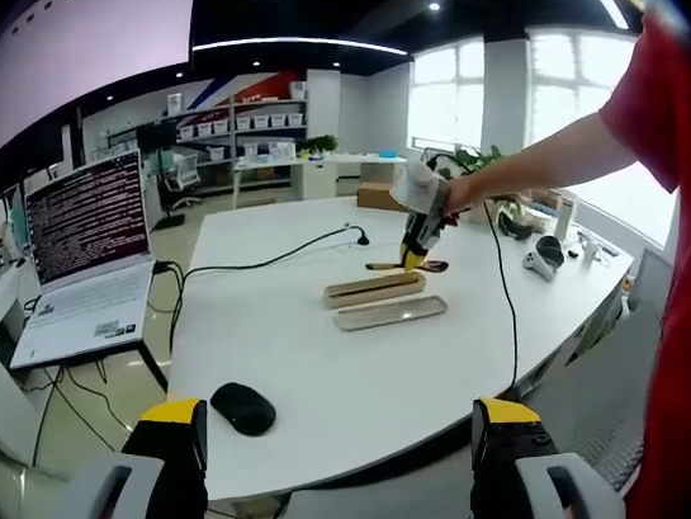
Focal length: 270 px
Query: distance camera the white table seen at (294, 354)
Use m.
Result: About 0.433 meters.
Query: Which is the more faraway one, the black mouse seen at (245, 409) or the spot at (195, 180)?
Result: The spot at (195, 180).
Query: Distance of the spot at (378, 305) from the lens in m?
Result: About 0.560 meters.
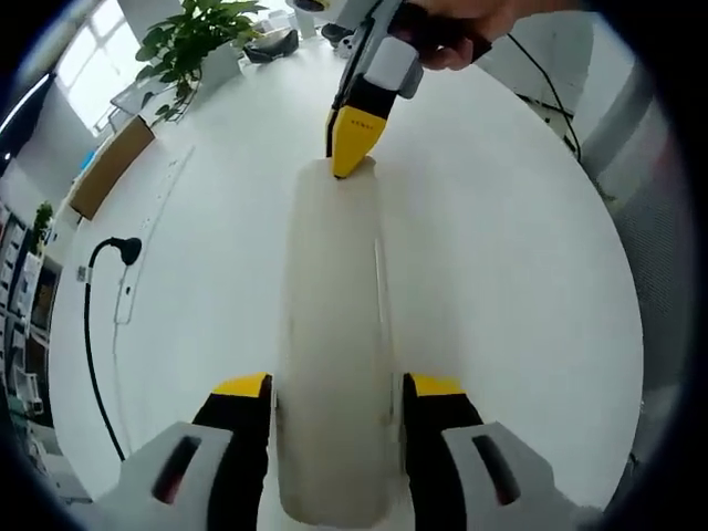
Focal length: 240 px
Query: distance camera the spot at (350, 464)
Use m.
Result: About 0.087 meters.
Query: Which is the more faraway one, the spot at (257, 142) or the white table seen at (508, 288)?
Result: The spot at (257, 142).
Query: Distance of the spot at (207, 346) from the lens in m?
Result: About 0.156 meters.
